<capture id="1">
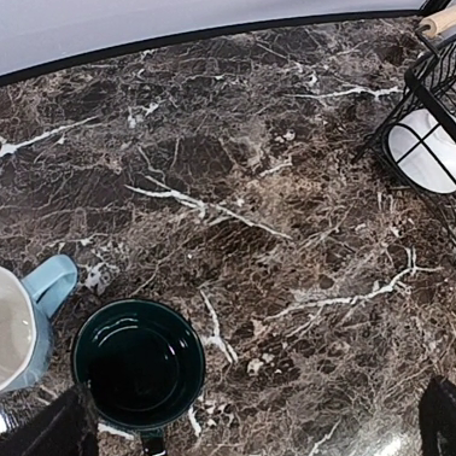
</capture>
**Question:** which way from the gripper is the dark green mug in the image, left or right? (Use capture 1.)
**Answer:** Left

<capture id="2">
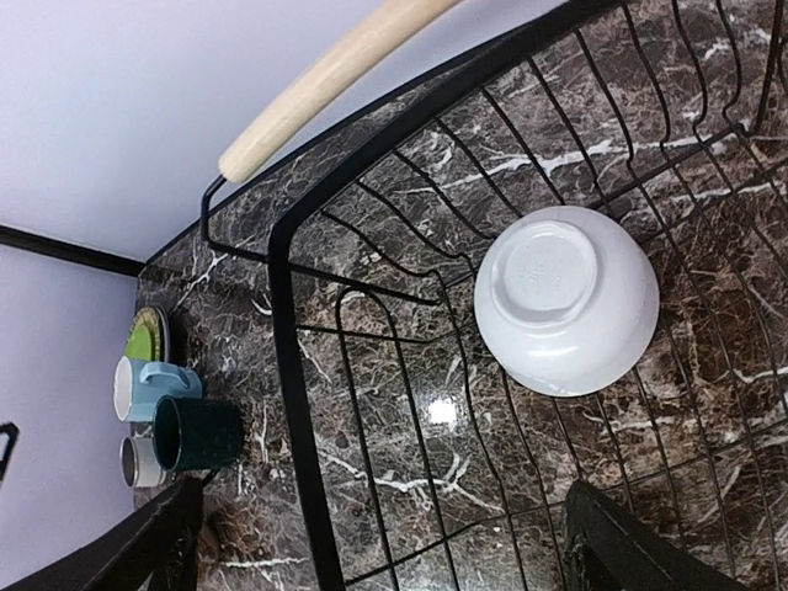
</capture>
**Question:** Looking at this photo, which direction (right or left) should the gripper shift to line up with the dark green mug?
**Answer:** Left

